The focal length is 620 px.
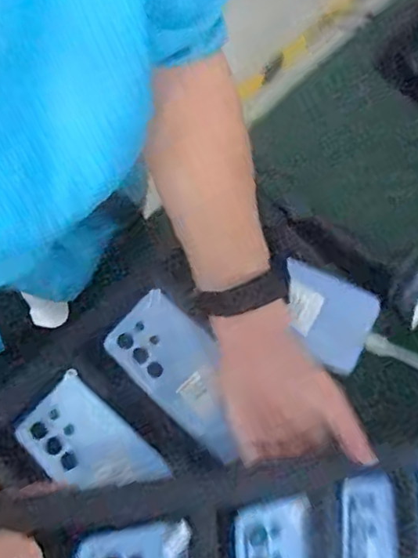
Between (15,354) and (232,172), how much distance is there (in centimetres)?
30.2

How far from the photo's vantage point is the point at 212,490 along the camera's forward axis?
1.860ft

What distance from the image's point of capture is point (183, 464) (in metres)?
0.578

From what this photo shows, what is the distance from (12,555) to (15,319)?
21.4cm

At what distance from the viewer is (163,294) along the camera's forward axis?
61.0cm

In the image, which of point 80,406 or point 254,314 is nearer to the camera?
point 254,314

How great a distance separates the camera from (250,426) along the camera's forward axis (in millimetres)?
504

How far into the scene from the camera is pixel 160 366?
0.599 metres

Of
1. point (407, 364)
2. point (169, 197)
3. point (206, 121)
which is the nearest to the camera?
point (206, 121)

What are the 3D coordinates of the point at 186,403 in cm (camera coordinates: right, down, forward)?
(-2.1, 11.6, 59.0)

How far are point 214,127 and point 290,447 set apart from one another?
275mm

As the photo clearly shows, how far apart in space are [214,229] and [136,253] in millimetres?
189

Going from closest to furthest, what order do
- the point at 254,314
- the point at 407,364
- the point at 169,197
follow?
the point at 169,197 < the point at 254,314 < the point at 407,364

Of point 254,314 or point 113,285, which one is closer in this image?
point 254,314

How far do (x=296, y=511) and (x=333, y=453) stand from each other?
103 millimetres

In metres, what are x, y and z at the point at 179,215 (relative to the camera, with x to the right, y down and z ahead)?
(-0.022, -0.047, 0.454)

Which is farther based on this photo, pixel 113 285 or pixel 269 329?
pixel 113 285

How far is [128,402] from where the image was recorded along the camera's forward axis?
0.594 metres

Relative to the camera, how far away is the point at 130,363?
23.65 inches

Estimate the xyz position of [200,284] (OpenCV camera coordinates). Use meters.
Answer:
(-0.006, 0.004, 0.473)

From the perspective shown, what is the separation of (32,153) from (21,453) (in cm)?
36.1

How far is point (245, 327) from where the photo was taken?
0.495m

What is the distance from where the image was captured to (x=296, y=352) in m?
0.486
